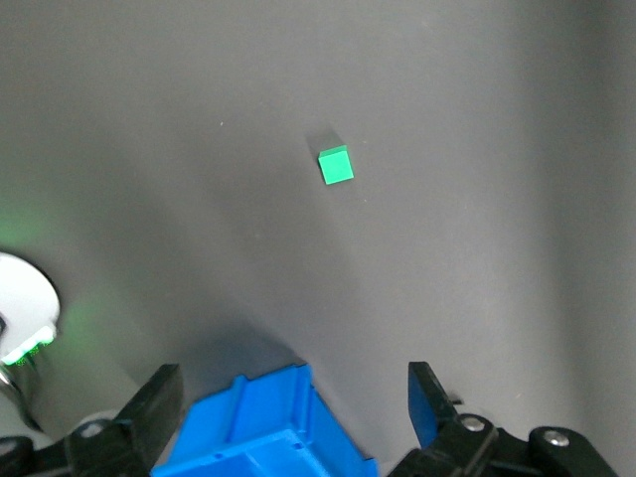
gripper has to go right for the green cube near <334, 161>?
Yes
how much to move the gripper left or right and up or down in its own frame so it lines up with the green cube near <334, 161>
Right: 2.6cm, up: 13.4cm
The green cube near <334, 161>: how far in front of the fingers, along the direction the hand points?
32.1cm
